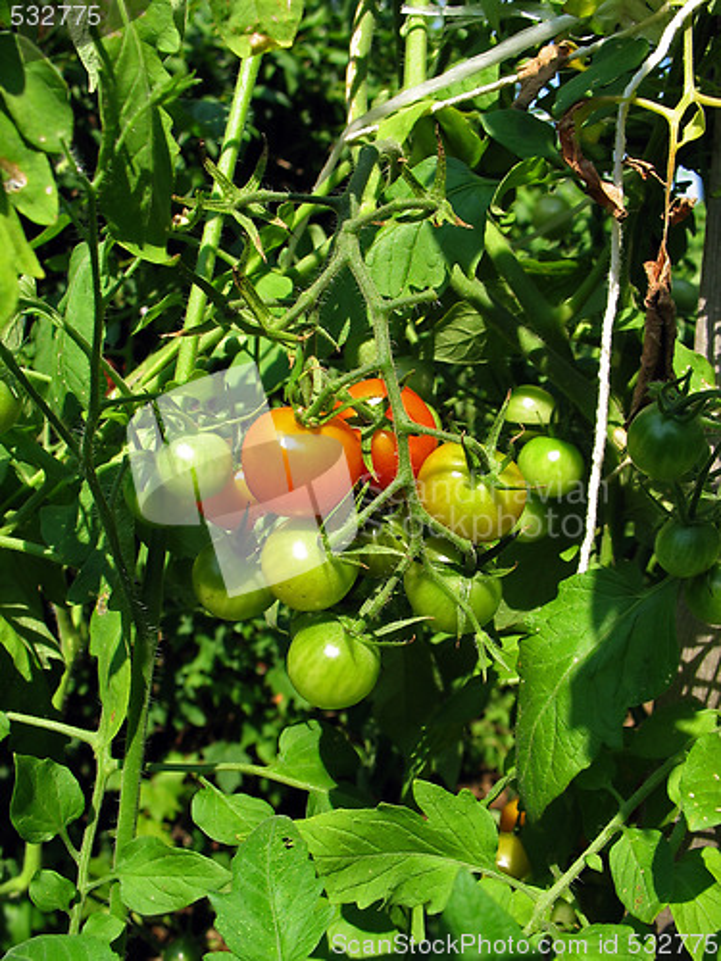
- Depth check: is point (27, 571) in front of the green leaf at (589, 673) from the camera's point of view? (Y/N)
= N
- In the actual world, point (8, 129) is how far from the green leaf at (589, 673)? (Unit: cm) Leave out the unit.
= 20.0
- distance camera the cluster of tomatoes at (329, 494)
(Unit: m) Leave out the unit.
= 0.324
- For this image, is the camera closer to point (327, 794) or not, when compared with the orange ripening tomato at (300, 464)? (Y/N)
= N
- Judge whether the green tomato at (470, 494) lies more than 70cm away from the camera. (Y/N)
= N
